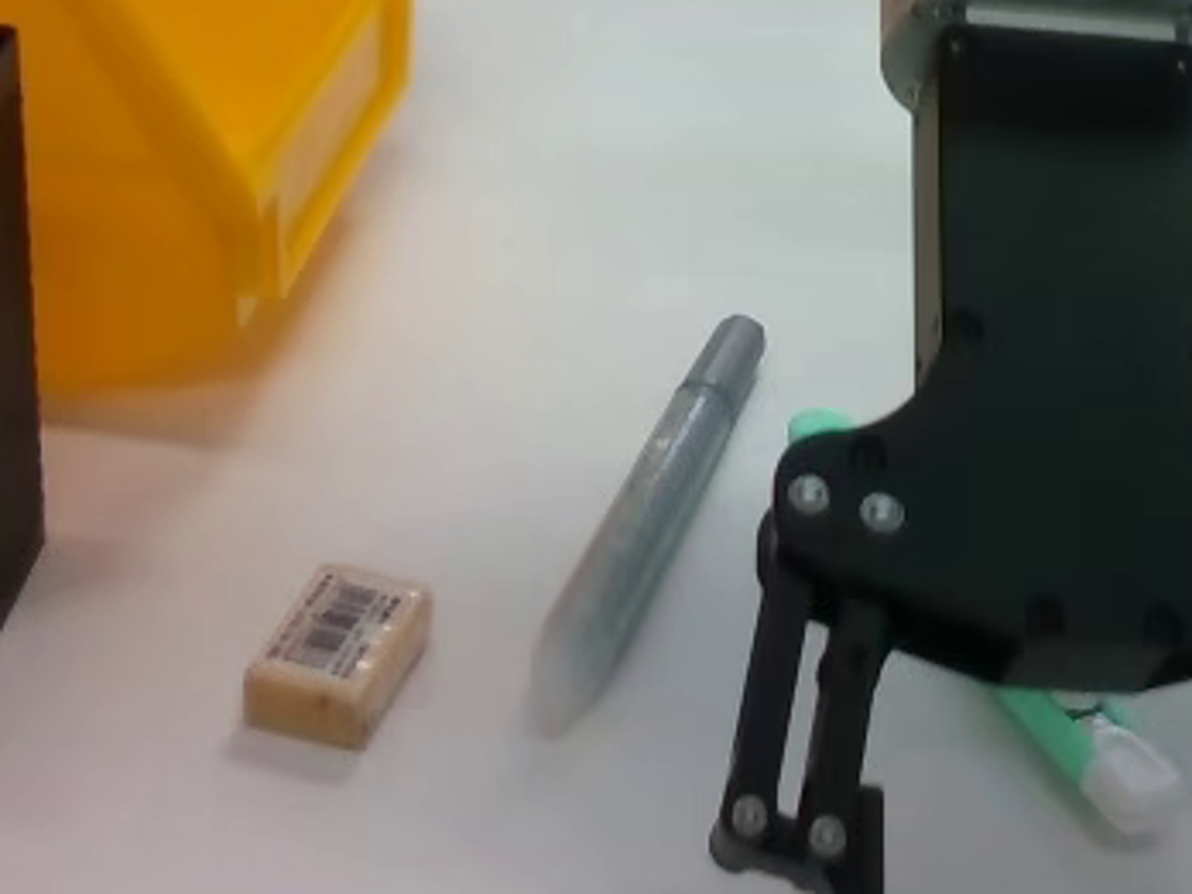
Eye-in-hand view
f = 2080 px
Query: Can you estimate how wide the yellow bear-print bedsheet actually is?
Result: The camera can't see the yellow bear-print bedsheet from here.
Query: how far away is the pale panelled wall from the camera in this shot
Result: I don't see a pale panelled wall.
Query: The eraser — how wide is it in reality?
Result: I'd put it at 2.4 cm.
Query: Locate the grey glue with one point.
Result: (652, 505)
